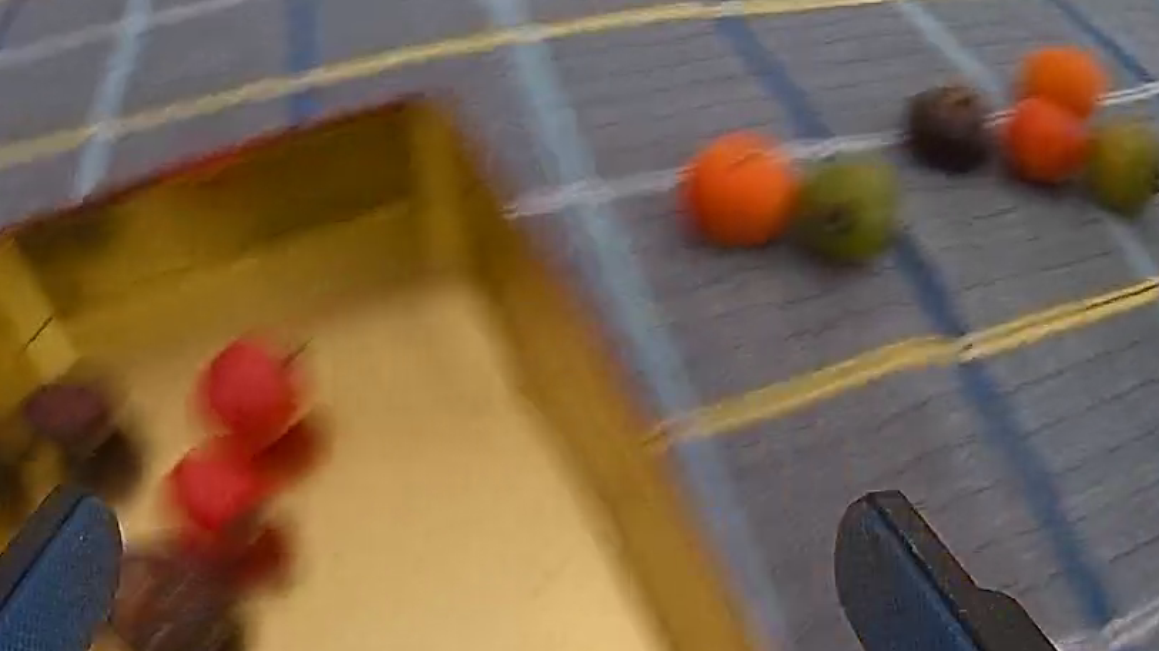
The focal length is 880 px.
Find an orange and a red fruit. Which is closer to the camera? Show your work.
Orange: at (736, 193), depth ~ 28.1 cm
Red fruit: at (253, 398), depth ~ 24.1 cm
Comparison: 24.1 < 28.1
Closer: red fruit
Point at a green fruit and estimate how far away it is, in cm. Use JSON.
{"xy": [846, 205], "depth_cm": 26.8}
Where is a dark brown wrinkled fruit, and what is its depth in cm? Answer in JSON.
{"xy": [950, 134], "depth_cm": 30.1}
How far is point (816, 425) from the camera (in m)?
0.24
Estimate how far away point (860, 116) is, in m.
0.34
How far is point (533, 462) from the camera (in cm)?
24.5
